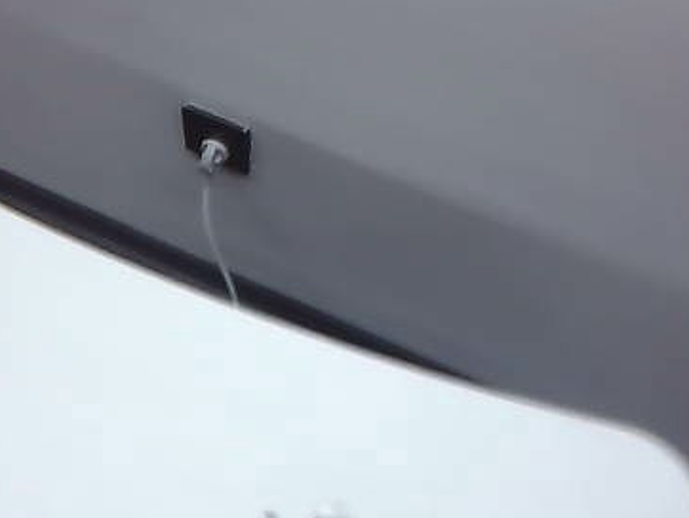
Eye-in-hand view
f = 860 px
depth at the socket @ 217,130 (millimeters)	1028
farther from viewpoint the point at 354,280 vs the point at 115,438	point at 354,280
the point at 634,513 vs the point at 105,99 farther	point at 105,99
the point at 145,155 depth (from camera) (millimeters)	1144
farther of the point at 581,501 and the point at 589,59	point at 589,59
direct distance the point at 634,513–the socket @ 217,130 (millimeters)	678
the point at 581,501 distance from the point at 105,99 (millimeters)	790
distance between the point at 115,438 and the point at 145,155 (millimeters)	692
